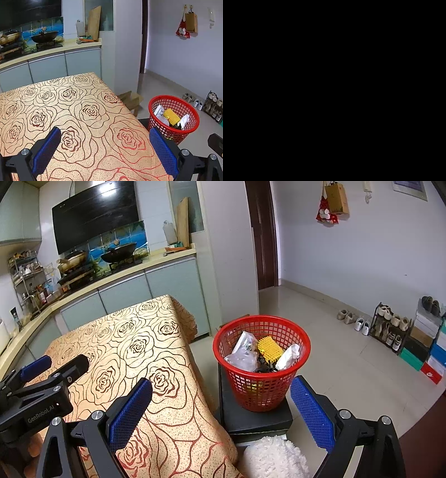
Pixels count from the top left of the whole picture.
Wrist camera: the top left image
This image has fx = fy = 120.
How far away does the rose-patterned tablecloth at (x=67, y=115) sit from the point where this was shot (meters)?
0.326 meters

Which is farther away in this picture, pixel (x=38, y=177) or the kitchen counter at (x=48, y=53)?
the kitchen counter at (x=48, y=53)

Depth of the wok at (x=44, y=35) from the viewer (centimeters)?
90.5 centimeters

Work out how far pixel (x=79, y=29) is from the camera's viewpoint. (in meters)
1.387 meters

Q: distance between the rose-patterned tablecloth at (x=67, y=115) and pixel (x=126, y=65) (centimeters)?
87.9 centimeters

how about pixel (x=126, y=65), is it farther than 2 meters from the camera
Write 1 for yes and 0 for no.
0

